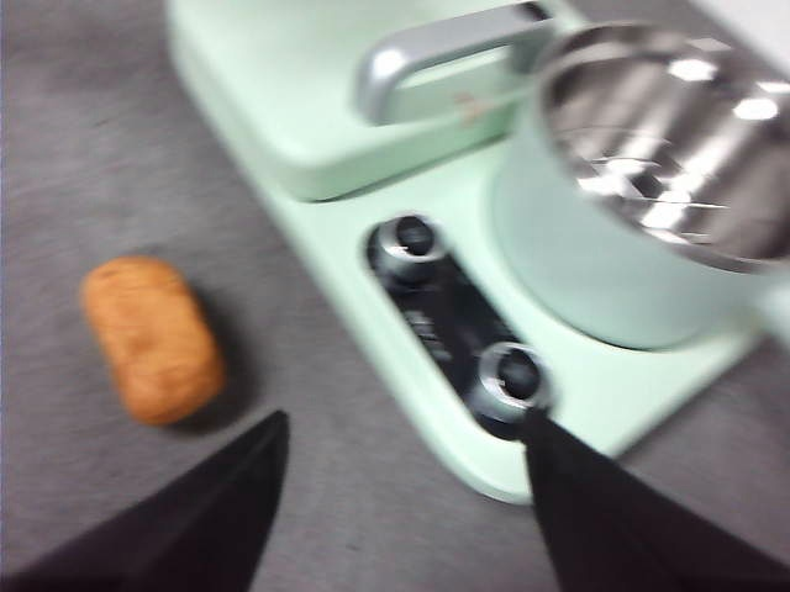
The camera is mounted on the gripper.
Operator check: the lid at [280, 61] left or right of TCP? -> The answer is left.
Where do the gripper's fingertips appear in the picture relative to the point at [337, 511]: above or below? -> In the picture, the gripper's fingertips are above the point at [337, 511].
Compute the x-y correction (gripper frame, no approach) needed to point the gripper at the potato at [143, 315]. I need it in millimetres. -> The gripper should go 125 millimetres left and 33 millimetres down.
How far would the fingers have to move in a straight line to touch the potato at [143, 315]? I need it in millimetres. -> I'd put it at 191 millimetres.
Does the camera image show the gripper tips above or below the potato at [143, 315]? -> The gripper tips appear below the potato at [143, 315] in the camera image.
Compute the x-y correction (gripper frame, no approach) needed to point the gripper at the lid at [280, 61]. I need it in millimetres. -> In the gripper's frame, pointing the fingers straight at the lid at [280, 61] calls for a shift of 69 millimetres left and 81 millimetres up.
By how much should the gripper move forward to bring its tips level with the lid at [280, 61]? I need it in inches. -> It's 9.1 inches.
